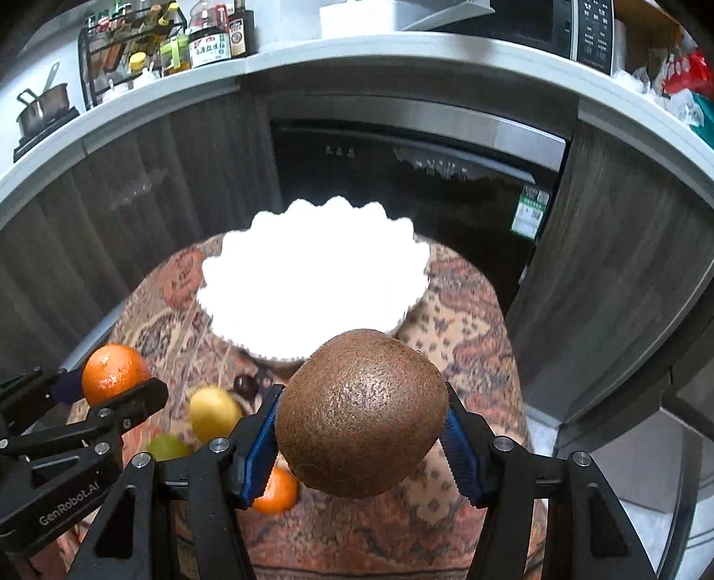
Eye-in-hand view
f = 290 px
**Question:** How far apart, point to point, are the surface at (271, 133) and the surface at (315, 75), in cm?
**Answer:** 20.2cm

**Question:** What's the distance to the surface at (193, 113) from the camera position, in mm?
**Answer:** 440mm

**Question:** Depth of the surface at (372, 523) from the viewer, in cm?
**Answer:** 18.7cm

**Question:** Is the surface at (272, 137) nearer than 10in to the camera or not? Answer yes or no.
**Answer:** No

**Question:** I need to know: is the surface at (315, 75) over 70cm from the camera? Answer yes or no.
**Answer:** No

